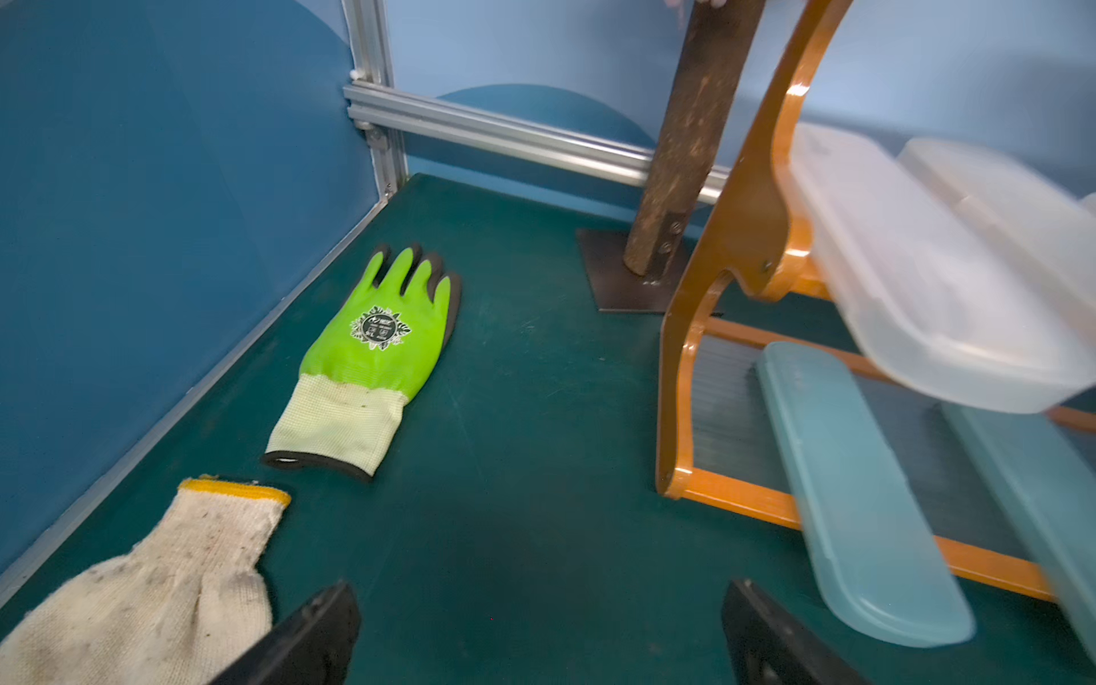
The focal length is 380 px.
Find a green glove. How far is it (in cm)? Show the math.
Position in the image: (371, 360)
Opposite edges: (317, 340), (415, 395)
Apparent span = √((415 - 317)² + (395 - 340)²) = 112 px
Physical span ≈ 8.5 cm
Distance from the camera = focal length × physical span / apparent span = 380 × 8.5 / 112 = 28.8 cm
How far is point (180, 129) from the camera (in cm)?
26.9
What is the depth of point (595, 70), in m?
0.40
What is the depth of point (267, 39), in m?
0.32
